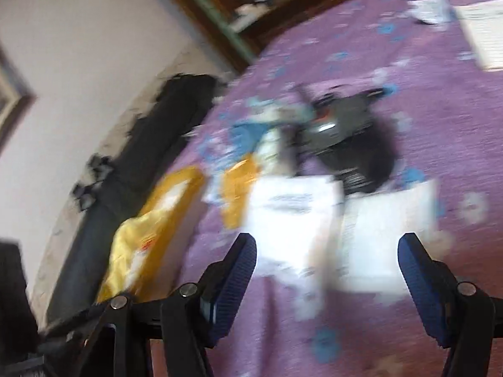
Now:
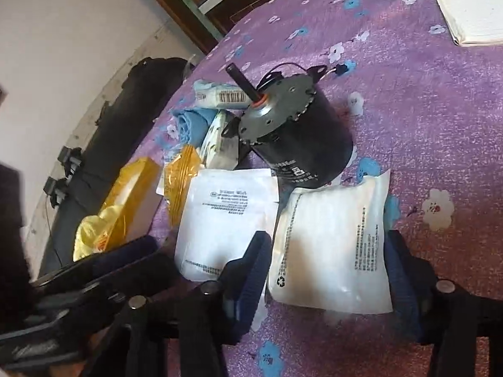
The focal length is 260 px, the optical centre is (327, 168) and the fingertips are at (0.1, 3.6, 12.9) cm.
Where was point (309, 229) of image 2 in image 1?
[370, 226]
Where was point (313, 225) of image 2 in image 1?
[373, 223]
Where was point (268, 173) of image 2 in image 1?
[330, 179]
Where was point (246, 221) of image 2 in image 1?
[309, 221]
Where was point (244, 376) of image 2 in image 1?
[297, 361]
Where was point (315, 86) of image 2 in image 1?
[369, 106]
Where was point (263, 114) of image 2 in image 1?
[326, 128]
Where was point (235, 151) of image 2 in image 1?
[292, 160]
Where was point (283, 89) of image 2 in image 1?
[343, 107]
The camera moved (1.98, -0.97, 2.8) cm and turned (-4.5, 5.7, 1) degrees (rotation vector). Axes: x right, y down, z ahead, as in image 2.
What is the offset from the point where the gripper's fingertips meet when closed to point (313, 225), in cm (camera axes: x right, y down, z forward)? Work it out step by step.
Same point in image 1: (373, 223)
Lens distortion: small
With the camera's turn undone = (373, 223) rotated by (4.5, -5.7, -1) degrees = (347, 201)
Disparity in x = 347 - 313 = 34 px
Pixels from centre = 347 - 327 = 20 px
Depth = (focal length * move right - pixels from centre * move ahead) / disparity = (260 * 1.98 - 20 * 2.8) / 34 = (514.8 - 56) / 34 = 458.8 / 34 = 13.5 cm
Right of the camera = (x - centre x) * depth / focal length = (313 - 327) * 13.5 / 260 = -0.7 cm
Down from the camera = (y - centre y) * depth / focal length = (225 - 168) * 13.5 / 260 = 3.0 cm
From the fingertips = (right, down, depth) - fingertips = (-0.7, 3.0, 13.5) - (0.1, 3.6, 12.9) = (-0.8, -0.6, 0.6) cm
Would closing now pinch that exact spot? maybe
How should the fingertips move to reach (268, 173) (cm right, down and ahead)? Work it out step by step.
Same point in image 1: (330, 179)
Lens distortion: small
With the camera's turn undone = (330, 179) rotated by (4.5, -5.7, -1) degrees = (304, 159)
Disparity in x = 304 - 268 = 36 px
Pixels from centre = 304 - 327 = -23 px
Depth = (focal length * move right - pixels from centre * move ahead) / disparity = (260 * 1.98 - (-23) * 2.8) / 36 = (514.8 - (-64.4)) / 36 = 579.2 / 36 = 16.1 cm
Right of the camera = (x - centre x) * depth / focal length = (268 - 327) * 16.1 / 260 = -3.7 cm
Down from the camera = (y - centre y) * depth / focal length = (173 - 168) * 16.1 / 260 = 0.3 cm
From the fingertips = (right, down, depth) - fingertips = (-3.7, 0.3, 16.1) - (0.1, 3.6, 12.9) = (-3.8, -3.3, 3.2) cm
Would closing now pinch that exact spot? no
